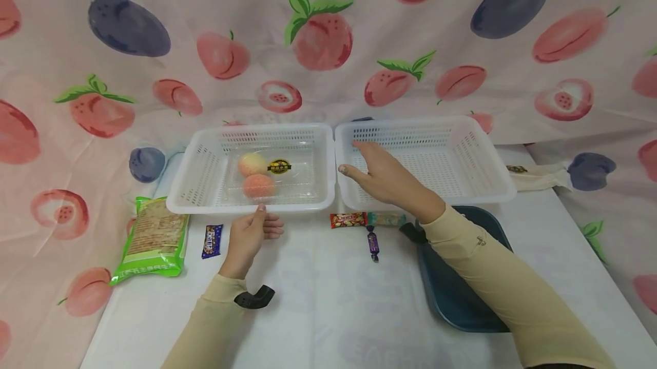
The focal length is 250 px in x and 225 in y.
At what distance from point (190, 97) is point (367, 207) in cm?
47.3

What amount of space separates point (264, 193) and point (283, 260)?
170 mm

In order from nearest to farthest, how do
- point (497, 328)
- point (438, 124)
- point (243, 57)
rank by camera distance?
point (497, 328)
point (243, 57)
point (438, 124)

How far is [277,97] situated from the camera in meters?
0.549

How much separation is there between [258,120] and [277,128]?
0.169 feet

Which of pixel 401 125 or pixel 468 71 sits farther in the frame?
pixel 401 125

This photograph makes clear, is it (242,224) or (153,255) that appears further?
(153,255)

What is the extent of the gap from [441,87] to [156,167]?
73.3 centimetres

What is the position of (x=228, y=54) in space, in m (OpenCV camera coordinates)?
(-0.172, -0.254, 0.430)

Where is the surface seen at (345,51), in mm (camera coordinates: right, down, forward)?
(33, -270, 445)

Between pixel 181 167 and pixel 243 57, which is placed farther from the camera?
pixel 181 167

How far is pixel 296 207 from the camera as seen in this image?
50.3cm

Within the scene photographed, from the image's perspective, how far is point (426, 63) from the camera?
1.512 feet

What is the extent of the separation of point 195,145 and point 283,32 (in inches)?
14.28

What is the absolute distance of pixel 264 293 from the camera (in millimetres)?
415

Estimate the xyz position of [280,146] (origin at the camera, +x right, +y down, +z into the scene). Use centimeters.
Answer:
(-12.5, -11.5, 66.0)

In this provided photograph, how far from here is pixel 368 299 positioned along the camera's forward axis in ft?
1.557

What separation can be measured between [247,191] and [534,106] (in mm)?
673

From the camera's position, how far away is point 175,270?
513 millimetres

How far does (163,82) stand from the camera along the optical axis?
1.659 feet

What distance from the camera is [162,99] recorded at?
1.776 feet

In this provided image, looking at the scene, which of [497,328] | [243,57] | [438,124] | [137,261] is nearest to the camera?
[497,328]

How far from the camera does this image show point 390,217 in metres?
0.571
